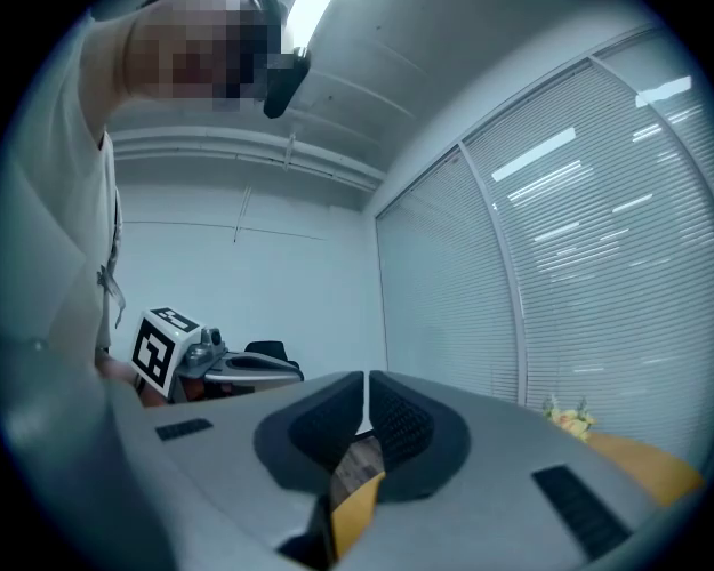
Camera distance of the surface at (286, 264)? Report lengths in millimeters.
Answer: I'd estimate 1527 mm.
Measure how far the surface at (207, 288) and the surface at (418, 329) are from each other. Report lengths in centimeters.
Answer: Straight line: 174 cm.
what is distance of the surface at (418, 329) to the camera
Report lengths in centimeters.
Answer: The surface at (418, 329) sits about 118 cm away.
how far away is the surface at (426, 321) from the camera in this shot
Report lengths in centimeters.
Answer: Roughly 112 cm from the viewpoint.
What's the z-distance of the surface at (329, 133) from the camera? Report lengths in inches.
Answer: 69 in or so.
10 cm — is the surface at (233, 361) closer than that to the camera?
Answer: No
